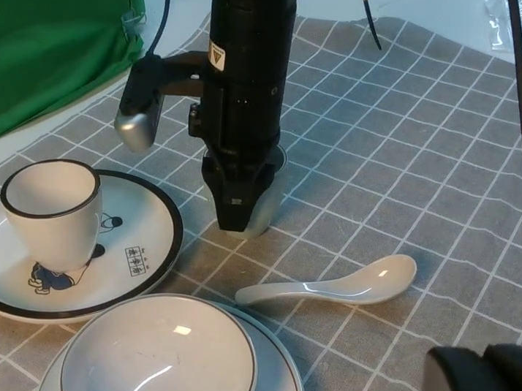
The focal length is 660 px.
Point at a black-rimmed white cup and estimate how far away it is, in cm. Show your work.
Location: (50, 193)
Edge pixels: (48, 160), (54, 272)
Size in pixels = √((54 - 48)² + (272 - 160)²) = 112 px
Actual size ≈ 9.3 cm
Distance from the camera = focal length · actual size / size in pixels = 660 · 9.3 / 112 = 54.8 cm
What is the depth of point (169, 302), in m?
0.474
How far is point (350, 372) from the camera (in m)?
0.486
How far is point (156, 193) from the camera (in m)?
0.613
